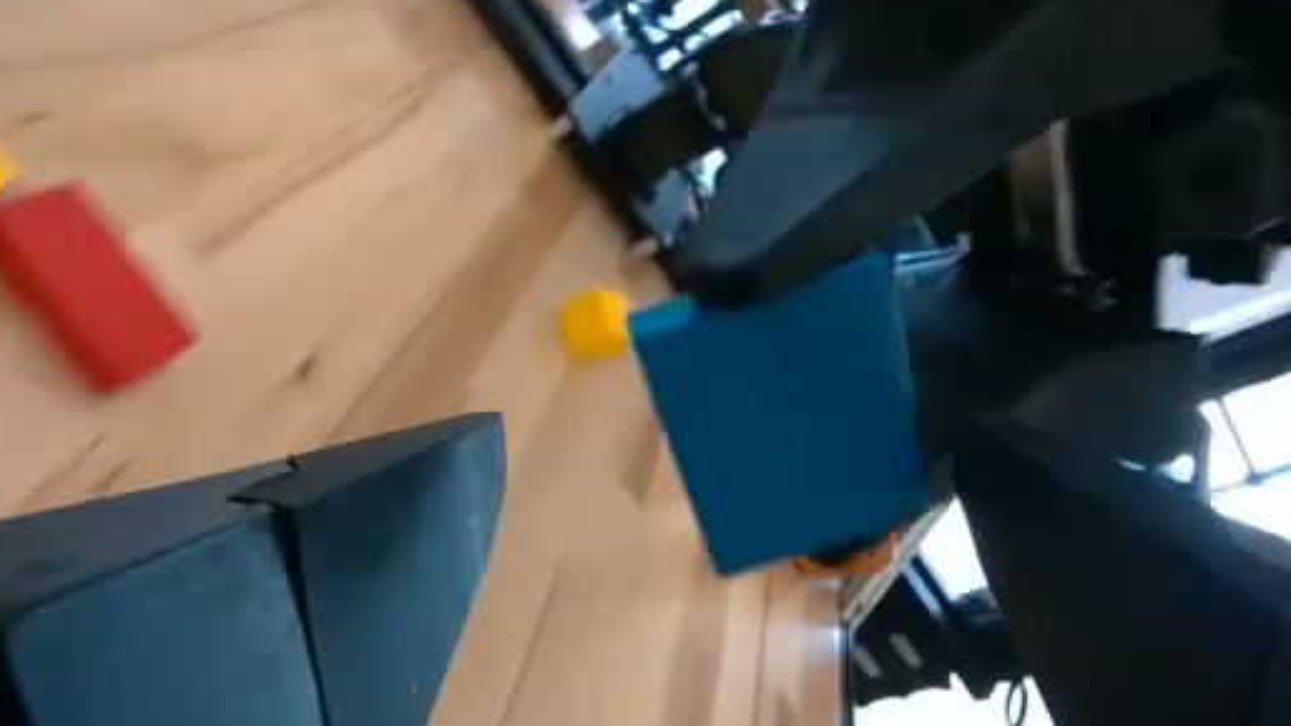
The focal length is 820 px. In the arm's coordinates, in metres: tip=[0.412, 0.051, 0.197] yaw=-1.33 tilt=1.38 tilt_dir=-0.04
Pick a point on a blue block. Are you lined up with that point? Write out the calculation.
Blue block: pixel (787, 408)
Going straight down, the gripper lands at: (731, 451)
Offset right in the picture ≈ -0.005 m, after correcting for the viewing angle (in raw pixels, the point is right of the landing spot)
Offset up in the picture ≈ -0.002 m
Picture right, in the arm's axes = (cos(yaw), sin(yaw)) = (cos(-1.33), sin(-1.33)) = (0.238, -0.971)
Picture up, in the arm's axes = (-sin(yaw), cos(yaw)) = (0.971, 0.238)
Move = offset right × picture right + offset up × picture up = -0.005 × (0.238, -0.971) + (-0.002) × (0.971, 0.238) = (-0.003, 0.004) m
New position = tip + move = (0.412, 0.051) + (-0.003, 0.004) = (0.409, 0.055) m
Distance to move = √((-0.003)² + 0.004²) = 0.005 m
Lined up (within 0.02 m)? 0.005 < 0.02, so yes
